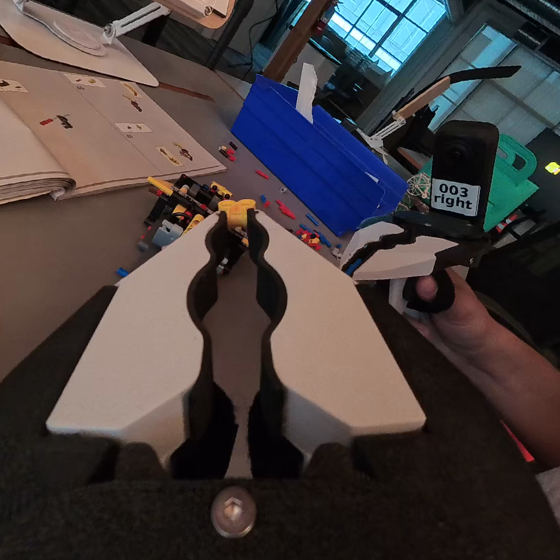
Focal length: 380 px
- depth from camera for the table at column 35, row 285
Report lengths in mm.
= 219
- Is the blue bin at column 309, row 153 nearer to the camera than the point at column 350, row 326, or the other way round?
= point at column 350, row 326
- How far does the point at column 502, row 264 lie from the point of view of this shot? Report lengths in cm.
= 142.4
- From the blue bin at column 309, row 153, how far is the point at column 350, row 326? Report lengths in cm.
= 53.5
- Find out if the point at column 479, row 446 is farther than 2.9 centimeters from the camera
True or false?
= True
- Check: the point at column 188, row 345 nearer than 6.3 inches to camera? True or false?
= True
